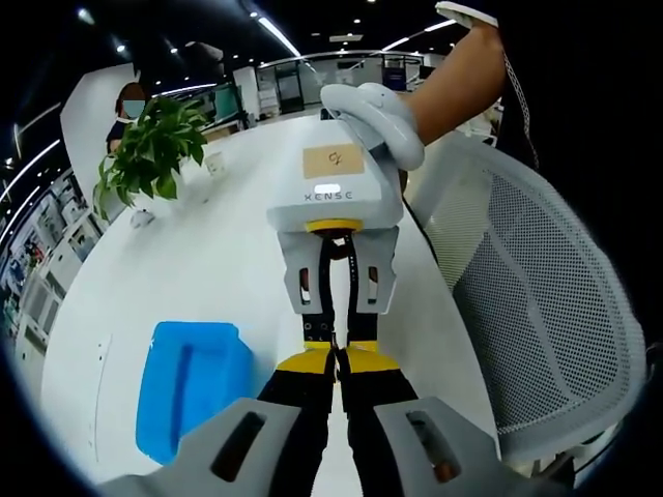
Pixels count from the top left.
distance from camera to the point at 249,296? 27.5 centimeters
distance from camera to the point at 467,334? 20.0 centimeters
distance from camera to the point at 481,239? 26.6 centimeters
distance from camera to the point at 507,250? 22.0 centimeters
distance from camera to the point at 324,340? 15.4 centimeters
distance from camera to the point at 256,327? 24.0 centimeters
